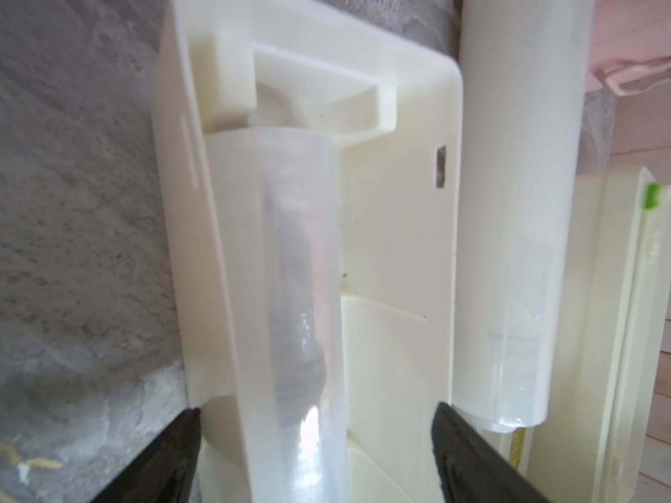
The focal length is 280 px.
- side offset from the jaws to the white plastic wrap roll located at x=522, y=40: right 0.111 meters
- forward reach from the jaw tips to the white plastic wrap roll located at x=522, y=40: 0.121 meters
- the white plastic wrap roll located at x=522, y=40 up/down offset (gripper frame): up 0.117 meters
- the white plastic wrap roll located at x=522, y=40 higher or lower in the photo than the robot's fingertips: higher
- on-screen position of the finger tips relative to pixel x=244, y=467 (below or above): above
